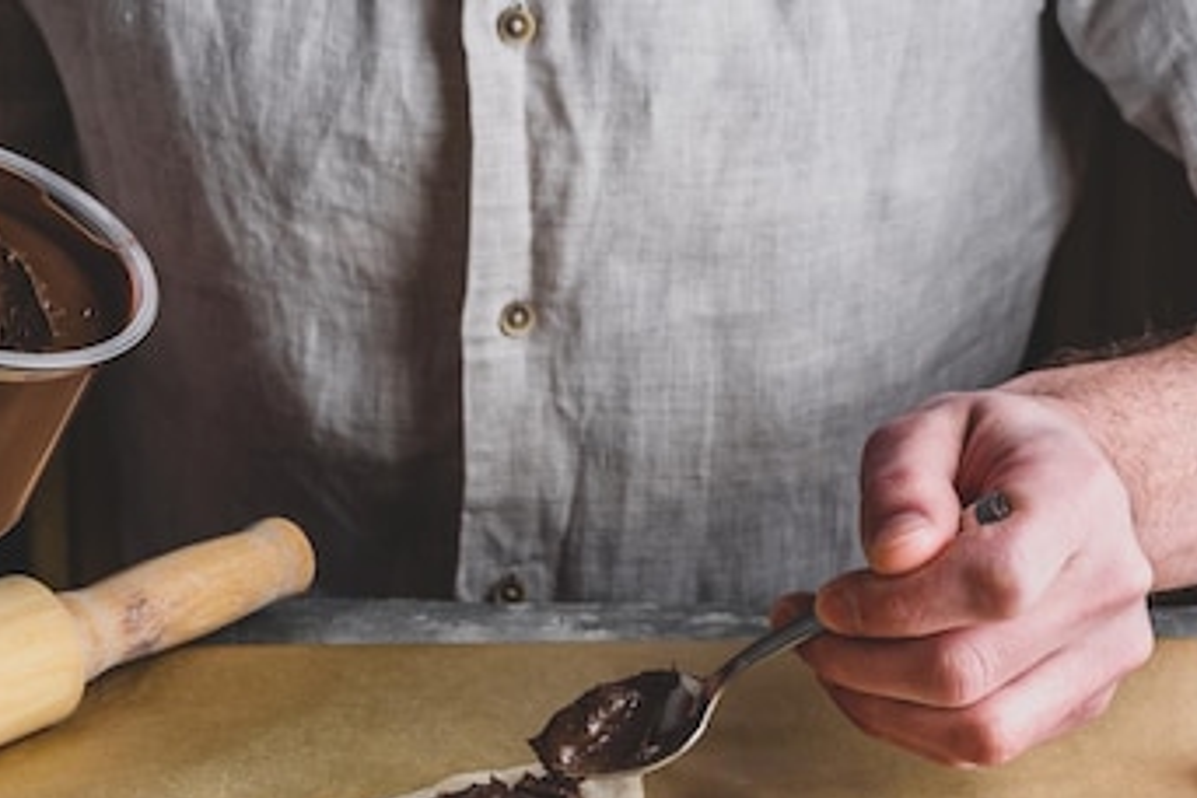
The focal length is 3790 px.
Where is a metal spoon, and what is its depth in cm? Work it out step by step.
Pixel: (673, 698)
Endpoints: (547, 768), (1009, 509)
Size in the image = √((1009 - 547)² + (768 - 509)²) = 530 px
Real size ≈ 12.6 cm
Distance = focal length · real size / size in the image = 3790 · 12.6 / 530 = 90.1 cm
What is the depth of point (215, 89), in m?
1.021
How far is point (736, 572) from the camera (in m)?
1.087
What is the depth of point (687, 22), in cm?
99.7
